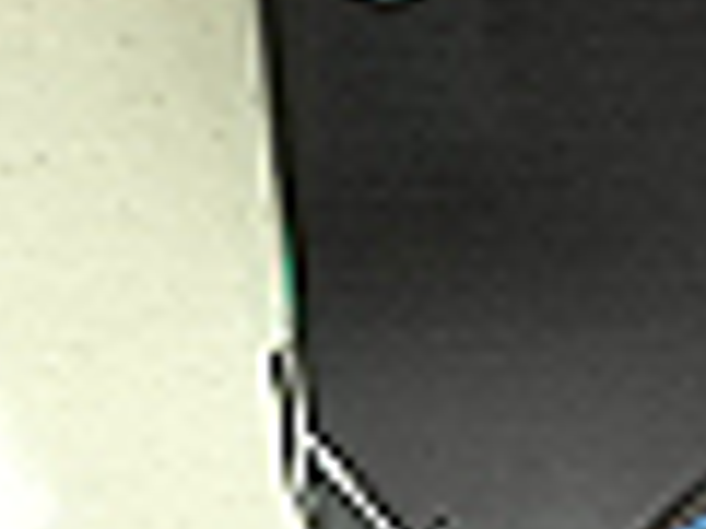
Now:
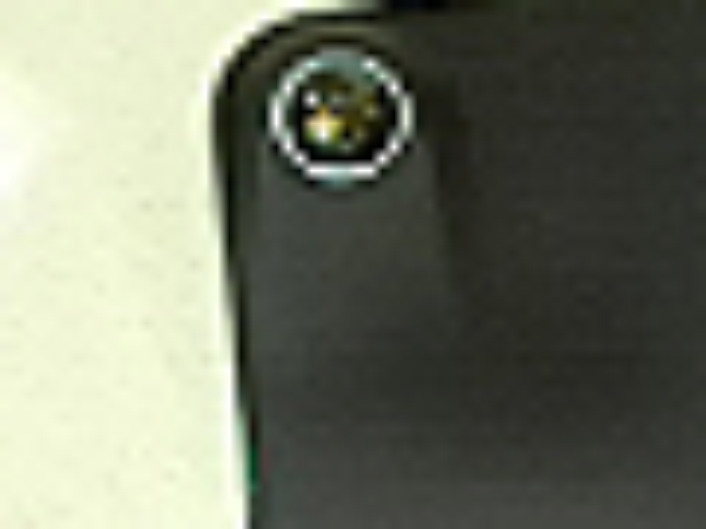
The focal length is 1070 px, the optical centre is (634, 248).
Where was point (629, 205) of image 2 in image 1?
[676, 30]
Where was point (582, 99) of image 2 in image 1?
out of view
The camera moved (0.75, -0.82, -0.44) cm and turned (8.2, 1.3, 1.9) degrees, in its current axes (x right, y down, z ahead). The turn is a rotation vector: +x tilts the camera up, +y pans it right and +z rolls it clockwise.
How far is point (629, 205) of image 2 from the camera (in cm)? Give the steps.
Match in image 1: (676, 30)
Lens distortion: small
Corrected for the turn = (676, 30) rotated by (-8.2, -1.3, -1.9) degrees = (647, 185)
Shift in y = 185 - 205 = -20 px
Pixels from centre = 185 - 248 = -63 px
Depth = (focal length * move down - pixels from centre * move ahead) / shift = (1070 * (-0.82) - (-63) * (-0.44)) / (-20) = (-877.4 - 27.72) / (-20) = -905.12 / (-20) = 45.3 cm
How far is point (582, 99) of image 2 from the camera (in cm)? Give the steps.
Match in image 1: out of view, so can't triangulate
Estimated depth: about 45.4 cm
